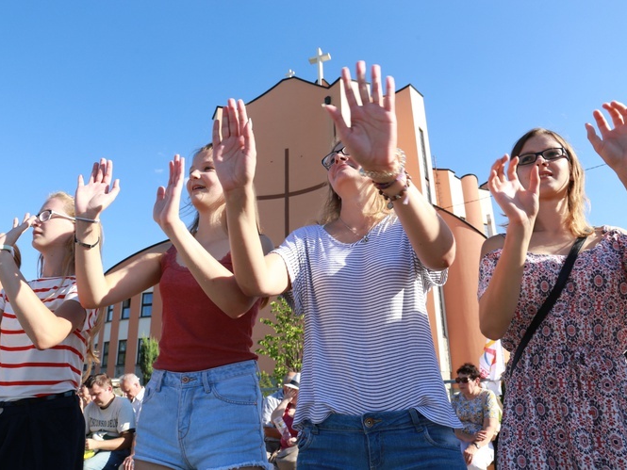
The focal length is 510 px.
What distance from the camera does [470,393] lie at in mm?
6909

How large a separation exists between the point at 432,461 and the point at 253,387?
812 millimetres

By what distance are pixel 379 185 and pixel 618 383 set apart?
43.9 inches

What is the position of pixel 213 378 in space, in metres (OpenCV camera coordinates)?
(-0.41, 0.58, 2.07)

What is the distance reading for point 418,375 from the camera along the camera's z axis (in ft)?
5.70

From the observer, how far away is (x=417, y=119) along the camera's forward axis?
2005 cm

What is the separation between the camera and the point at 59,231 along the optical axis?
3.06 meters

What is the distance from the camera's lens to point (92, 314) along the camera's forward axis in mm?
2815

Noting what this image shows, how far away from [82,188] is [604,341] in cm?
243

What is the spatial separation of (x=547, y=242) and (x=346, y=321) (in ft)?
3.27

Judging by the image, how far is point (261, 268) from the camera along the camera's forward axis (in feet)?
6.23

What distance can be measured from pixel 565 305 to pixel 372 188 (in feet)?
2.93

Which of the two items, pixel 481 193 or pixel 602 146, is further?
pixel 481 193

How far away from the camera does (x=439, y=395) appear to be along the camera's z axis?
172cm

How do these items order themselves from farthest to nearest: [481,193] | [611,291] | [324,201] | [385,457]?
[481,193], [324,201], [611,291], [385,457]

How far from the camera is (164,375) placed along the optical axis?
2173mm

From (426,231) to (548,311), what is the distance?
2.10ft

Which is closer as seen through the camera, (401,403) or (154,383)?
(401,403)

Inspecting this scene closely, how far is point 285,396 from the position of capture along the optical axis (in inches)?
328

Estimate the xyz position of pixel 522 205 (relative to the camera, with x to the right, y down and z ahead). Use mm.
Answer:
(811, -114, 1968)

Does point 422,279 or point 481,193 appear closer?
point 422,279

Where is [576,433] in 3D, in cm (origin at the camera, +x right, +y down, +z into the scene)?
(92, 70, 177)

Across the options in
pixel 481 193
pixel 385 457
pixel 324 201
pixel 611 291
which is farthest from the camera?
pixel 481 193
